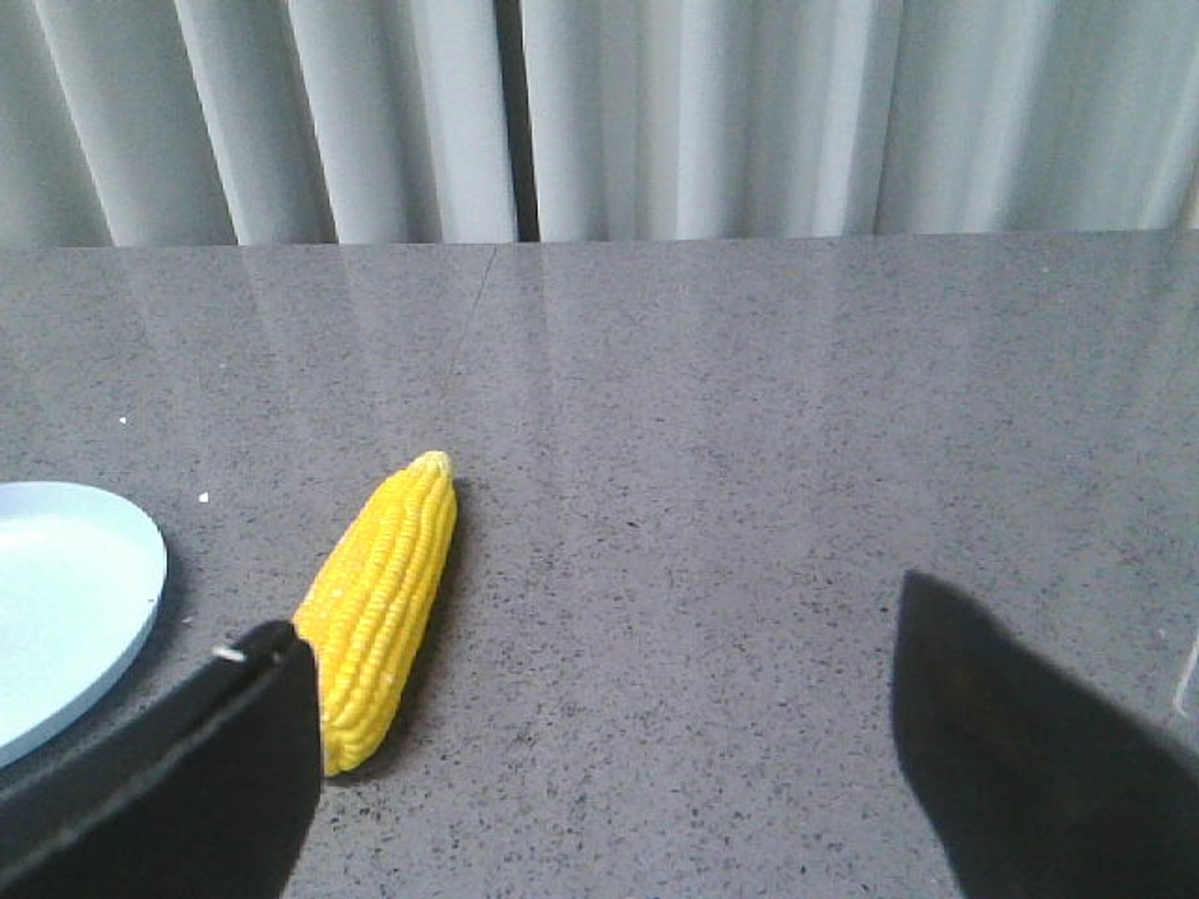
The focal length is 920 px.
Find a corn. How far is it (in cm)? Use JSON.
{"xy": [364, 609], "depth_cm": 36.2}
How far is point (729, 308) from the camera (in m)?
0.656
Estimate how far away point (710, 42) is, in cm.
67.7
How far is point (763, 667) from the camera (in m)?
0.387
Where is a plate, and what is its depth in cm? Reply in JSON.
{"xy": [81, 551], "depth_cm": 45.5}
